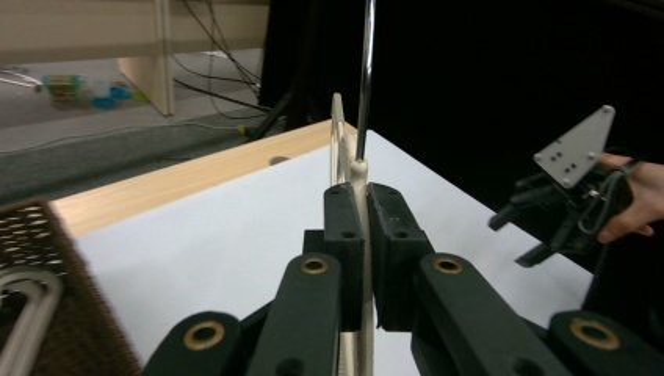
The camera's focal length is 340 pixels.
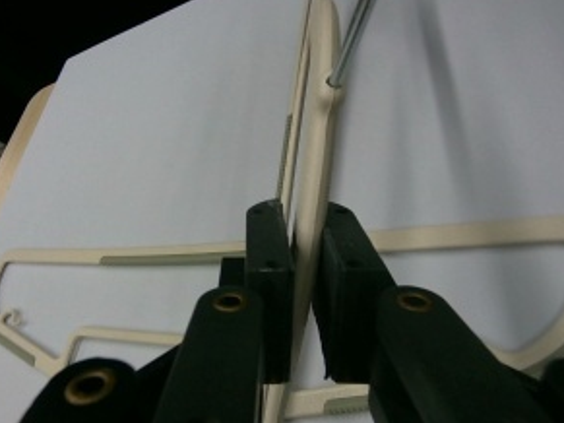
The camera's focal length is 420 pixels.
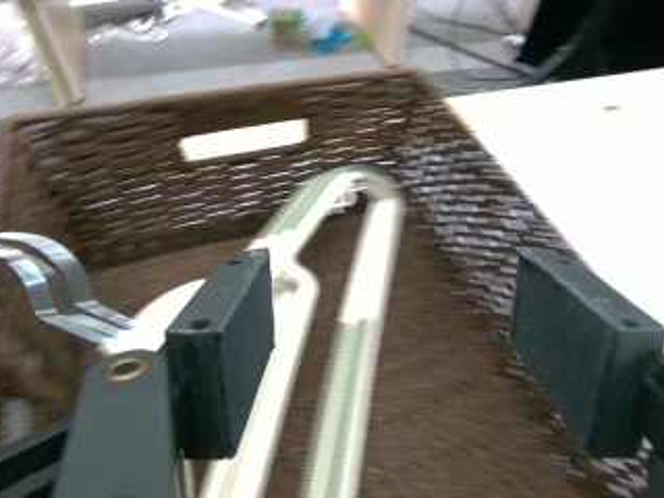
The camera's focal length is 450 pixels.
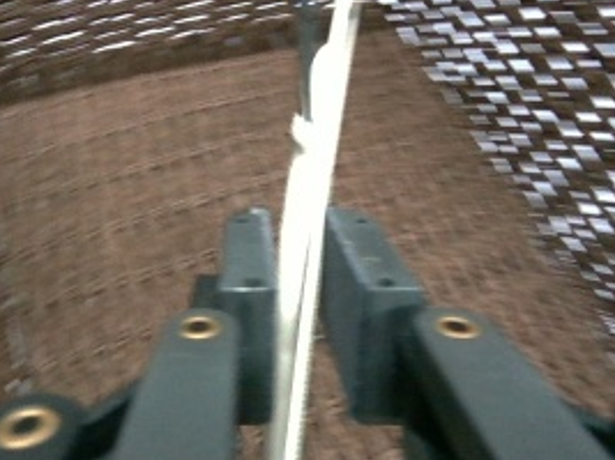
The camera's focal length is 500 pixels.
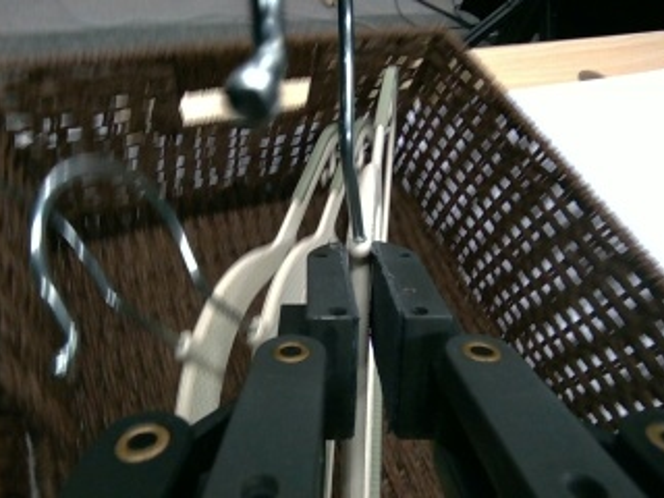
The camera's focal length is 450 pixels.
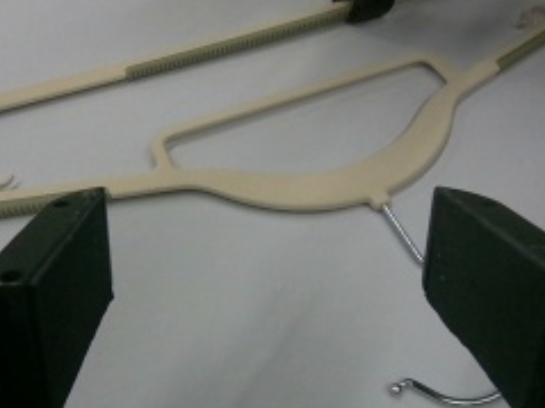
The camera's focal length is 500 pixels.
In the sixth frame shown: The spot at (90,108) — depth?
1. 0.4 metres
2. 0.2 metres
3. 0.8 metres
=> 2
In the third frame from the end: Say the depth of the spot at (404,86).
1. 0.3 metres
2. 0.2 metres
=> 1
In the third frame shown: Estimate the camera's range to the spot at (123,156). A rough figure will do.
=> 0.3 metres
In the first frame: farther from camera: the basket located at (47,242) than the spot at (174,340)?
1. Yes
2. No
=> 1
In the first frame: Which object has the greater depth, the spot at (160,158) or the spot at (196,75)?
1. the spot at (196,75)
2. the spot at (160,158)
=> 1
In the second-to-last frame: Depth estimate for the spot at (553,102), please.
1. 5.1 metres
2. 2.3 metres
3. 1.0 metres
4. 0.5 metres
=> 4
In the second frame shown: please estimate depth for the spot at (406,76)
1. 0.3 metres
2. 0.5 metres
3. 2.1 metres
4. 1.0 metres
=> 1
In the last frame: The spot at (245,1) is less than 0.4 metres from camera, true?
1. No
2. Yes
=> 2
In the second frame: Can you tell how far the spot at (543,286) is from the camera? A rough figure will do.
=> 0.2 metres
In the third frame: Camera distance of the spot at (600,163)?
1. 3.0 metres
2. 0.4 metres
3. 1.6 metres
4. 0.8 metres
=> 2
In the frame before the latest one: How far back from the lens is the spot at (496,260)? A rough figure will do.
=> 0.3 metres
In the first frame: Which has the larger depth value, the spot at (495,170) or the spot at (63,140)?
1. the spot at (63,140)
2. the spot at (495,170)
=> 1
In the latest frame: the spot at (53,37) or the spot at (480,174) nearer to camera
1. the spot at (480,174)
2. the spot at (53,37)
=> 1
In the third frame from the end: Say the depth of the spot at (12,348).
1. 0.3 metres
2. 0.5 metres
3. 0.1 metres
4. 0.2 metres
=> 4
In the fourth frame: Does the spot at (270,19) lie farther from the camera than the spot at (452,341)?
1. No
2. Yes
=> 2
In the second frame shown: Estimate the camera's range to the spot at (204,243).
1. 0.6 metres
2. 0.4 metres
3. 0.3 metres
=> 3
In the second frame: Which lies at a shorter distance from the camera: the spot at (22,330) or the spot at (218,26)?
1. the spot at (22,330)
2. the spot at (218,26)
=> 1
